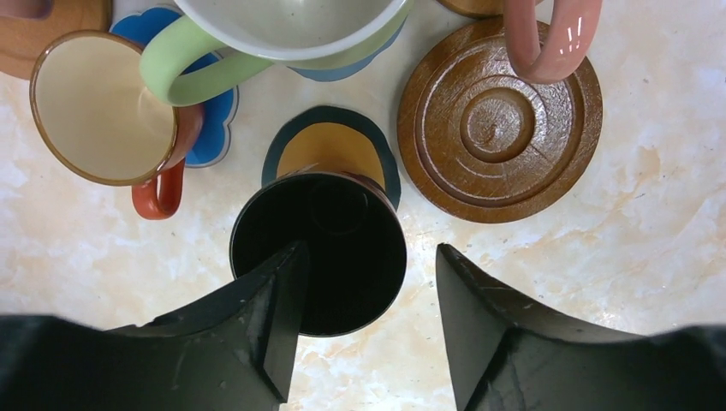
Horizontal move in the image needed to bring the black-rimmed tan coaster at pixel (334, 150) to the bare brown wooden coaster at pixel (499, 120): right.
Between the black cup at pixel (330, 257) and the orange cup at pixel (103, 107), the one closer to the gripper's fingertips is the black cup.
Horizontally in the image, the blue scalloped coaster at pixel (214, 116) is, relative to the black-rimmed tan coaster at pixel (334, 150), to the left.
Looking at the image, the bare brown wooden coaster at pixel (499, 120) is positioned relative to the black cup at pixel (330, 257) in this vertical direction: up.
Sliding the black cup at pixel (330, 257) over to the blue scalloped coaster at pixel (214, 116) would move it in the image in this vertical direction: up.
